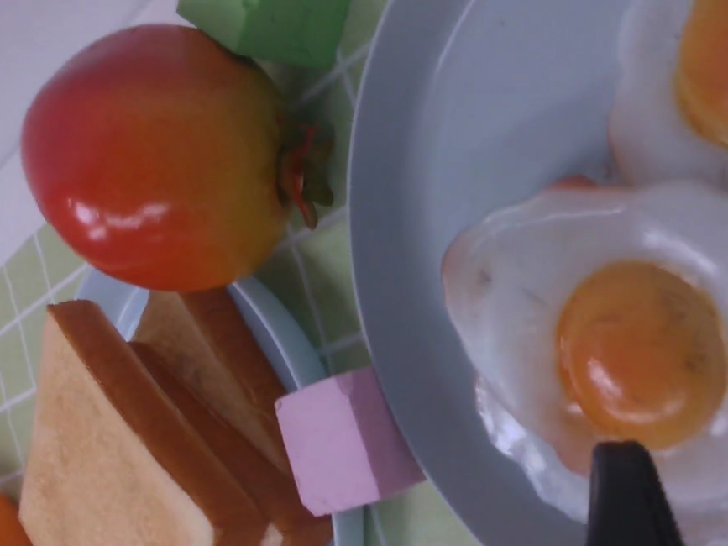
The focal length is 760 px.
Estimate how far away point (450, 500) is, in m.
0.20
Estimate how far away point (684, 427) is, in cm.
16.6
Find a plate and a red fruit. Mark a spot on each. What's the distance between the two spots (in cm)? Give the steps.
Plate: pixel (117, 296), depth ≈ 32.3 cm
Red fruit: pixel (155, 123), depth ≈ 20.0 cm
Gap across the image ≈ 7.8 cm
Depth gap = 32.3 − 20.0 = 12.3 cm
Straight-line distance = √(gap across the image² + depth gap²) = √(7.8² + 12.3²) = 14.6 cm
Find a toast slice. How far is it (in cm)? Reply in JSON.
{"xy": [144, 522], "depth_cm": 24.8}
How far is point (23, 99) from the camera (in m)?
0.36
